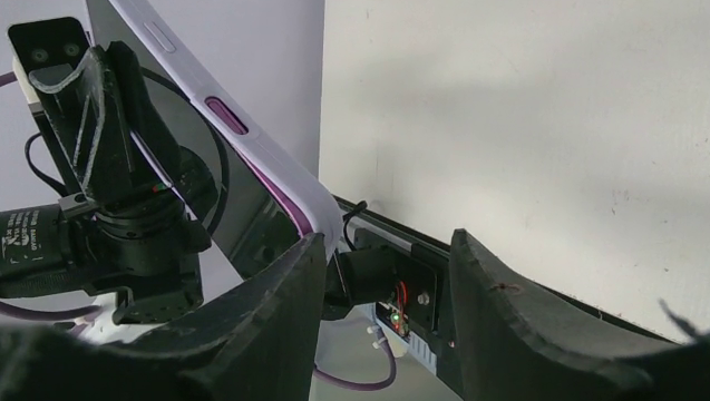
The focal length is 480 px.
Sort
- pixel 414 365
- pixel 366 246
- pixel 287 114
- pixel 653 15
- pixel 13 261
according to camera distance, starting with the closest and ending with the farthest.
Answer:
1. pixel 653 15
2. pixel 13 261
3. pixel 414 365
4. pixel 366 246
5. pixel 287 114

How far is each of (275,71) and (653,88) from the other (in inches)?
23.92

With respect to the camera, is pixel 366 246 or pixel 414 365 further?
pixel 366 246

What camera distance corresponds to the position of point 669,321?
0.899 feet

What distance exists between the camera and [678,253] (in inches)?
10.53

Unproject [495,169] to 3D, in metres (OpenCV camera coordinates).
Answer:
(0.122, -0.027, 0.410)

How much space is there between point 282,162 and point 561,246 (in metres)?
0.26

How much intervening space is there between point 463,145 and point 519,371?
397 mm

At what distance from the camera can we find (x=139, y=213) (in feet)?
1.04

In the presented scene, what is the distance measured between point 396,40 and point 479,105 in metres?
0.18

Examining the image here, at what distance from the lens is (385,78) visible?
1.927 feet

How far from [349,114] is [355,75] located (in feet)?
0.18

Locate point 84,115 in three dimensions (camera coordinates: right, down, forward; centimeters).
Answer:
(-12.7, -4.0, 23.4)

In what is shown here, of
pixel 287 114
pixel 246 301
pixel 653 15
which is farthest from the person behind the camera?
pixel 287 114

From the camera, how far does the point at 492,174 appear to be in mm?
414

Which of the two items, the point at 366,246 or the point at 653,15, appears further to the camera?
the point at 366,246

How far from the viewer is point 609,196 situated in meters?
0.31

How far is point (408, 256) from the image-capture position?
1.764ft

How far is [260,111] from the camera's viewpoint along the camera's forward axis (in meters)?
0.79

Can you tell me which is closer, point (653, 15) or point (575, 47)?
point (653, 15)

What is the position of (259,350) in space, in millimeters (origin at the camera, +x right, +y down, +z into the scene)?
(-14, 23, 75)

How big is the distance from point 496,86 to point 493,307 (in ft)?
1.16

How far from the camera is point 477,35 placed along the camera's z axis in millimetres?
426
